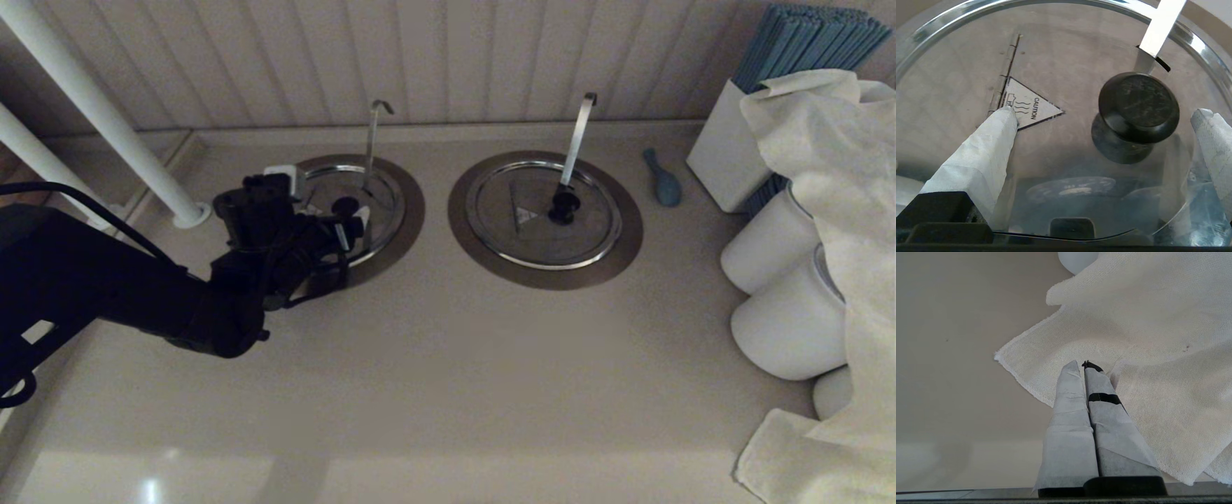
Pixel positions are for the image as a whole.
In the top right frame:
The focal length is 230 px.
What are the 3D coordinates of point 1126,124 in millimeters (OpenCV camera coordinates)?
(31, -1, 110)

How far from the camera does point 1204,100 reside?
0.159 metres

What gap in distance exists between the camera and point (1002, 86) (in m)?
0.150

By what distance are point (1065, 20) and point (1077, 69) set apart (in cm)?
4.8

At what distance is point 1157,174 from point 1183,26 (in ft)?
0.424

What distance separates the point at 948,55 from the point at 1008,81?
1.70 inches

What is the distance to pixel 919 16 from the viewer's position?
0.531 ft

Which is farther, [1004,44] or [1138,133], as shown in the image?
[1004,44]

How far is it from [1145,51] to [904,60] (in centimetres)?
16.4

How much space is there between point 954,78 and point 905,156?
53 mm

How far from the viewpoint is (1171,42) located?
7.11 inches

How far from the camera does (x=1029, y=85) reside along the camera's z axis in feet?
0.500

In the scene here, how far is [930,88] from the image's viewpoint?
0.145 metres

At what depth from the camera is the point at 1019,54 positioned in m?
0.162

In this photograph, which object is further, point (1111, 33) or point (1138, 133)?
point (1111, 33)

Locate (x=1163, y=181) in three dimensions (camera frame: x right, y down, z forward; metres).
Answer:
(0.058, 0.032, 0.127)

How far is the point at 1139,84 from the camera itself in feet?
0.390

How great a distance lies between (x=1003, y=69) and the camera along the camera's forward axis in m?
0.156

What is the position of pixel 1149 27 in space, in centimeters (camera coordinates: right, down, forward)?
(6.4, -7.4, 16.6)

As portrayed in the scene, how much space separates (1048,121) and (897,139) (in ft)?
0.266

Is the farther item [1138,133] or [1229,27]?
[1229,27]
